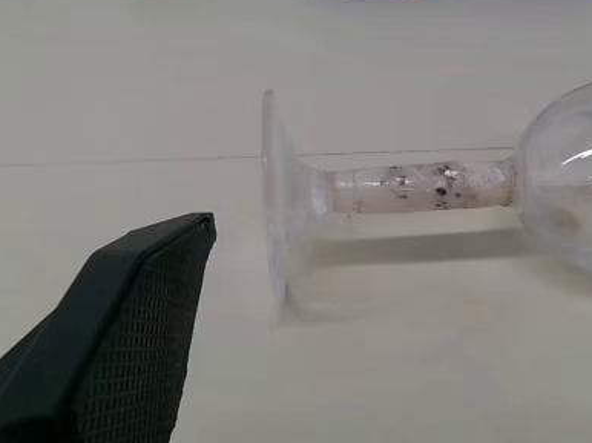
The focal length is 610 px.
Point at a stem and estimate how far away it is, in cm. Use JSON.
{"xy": [442, 186], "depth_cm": 21.4}
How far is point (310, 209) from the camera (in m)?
0.22
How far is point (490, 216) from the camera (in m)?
0.23
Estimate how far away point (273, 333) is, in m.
0.18
